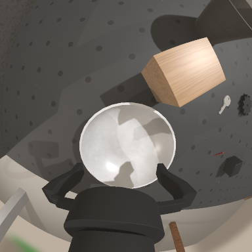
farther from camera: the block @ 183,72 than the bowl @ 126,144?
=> nope
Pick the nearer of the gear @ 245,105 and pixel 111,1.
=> pixel 111,1
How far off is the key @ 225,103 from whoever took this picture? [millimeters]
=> about 169 mm
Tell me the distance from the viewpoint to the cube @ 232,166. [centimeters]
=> about 18.2 cm
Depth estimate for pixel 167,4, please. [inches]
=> about 4.7 in
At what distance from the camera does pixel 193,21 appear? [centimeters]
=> about 12.9 cm
